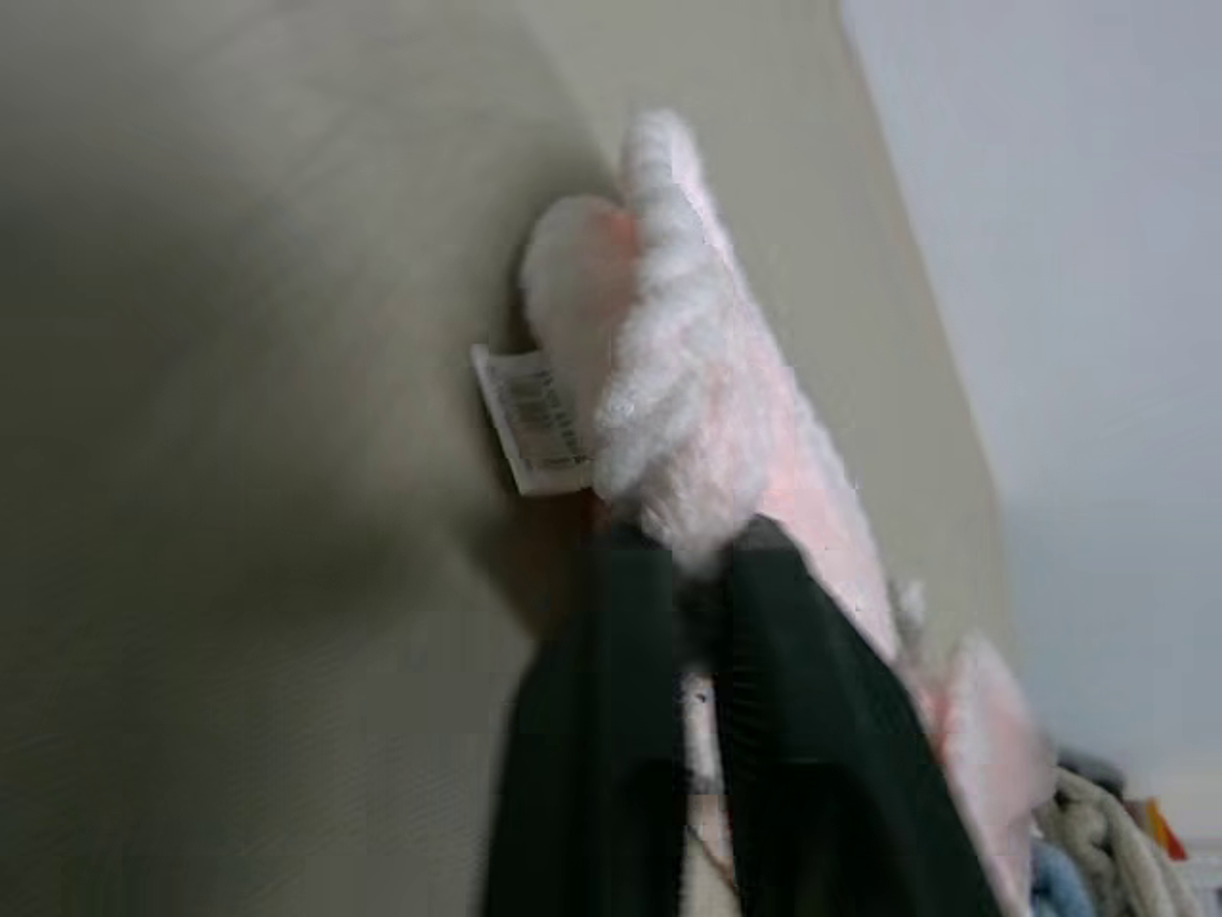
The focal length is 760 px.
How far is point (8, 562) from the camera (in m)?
0.064
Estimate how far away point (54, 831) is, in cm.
6.3
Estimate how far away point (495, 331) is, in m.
0.123
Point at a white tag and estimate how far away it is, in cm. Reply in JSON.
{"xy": [537, 419], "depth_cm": 11.8}
